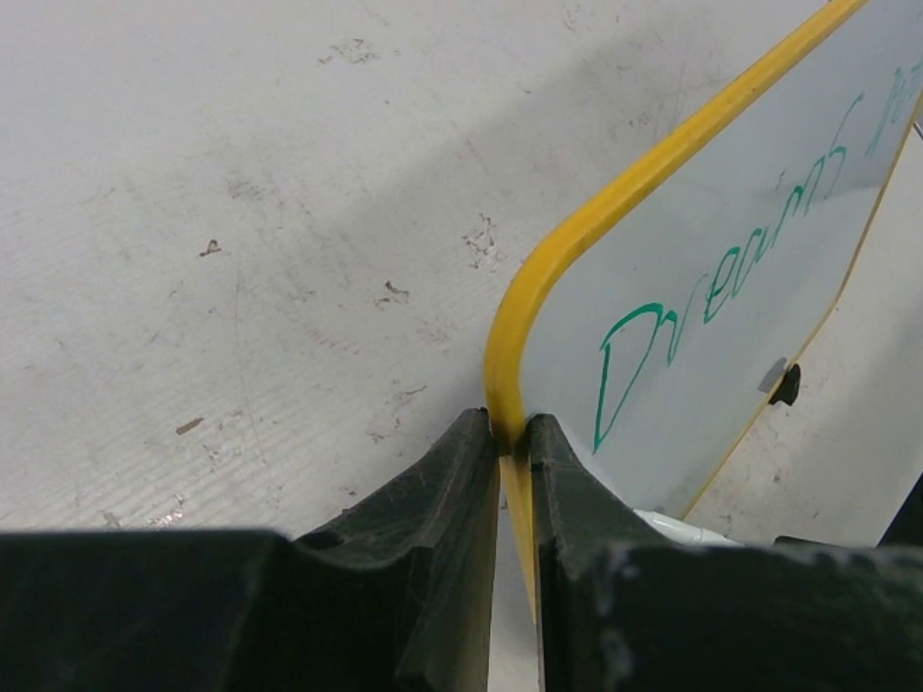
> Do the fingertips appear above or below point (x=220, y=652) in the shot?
The fingertips appear above point (x=220, y=652) in the shot.
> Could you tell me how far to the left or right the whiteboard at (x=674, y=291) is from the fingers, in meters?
About 0.045 m right, I think.
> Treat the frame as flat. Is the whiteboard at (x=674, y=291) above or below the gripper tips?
The whiteboard at (x=674, y=291) appears above the gripper tips in the frame.
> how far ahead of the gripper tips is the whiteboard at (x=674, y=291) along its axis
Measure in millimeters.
Something like 46 mm.
